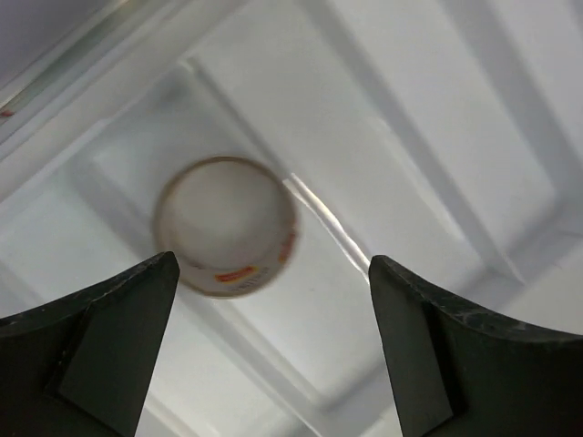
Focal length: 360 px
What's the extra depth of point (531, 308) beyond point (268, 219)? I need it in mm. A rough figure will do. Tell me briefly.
by 51 mm

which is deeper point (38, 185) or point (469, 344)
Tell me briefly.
Point (38, 185).

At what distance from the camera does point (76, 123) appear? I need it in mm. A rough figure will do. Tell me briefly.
216 mm, roughly.

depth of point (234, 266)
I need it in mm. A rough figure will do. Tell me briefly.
Point (234, 266) sits about 249 mm away.

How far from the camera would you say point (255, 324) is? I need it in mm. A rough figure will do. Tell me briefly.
Around 263 mm.

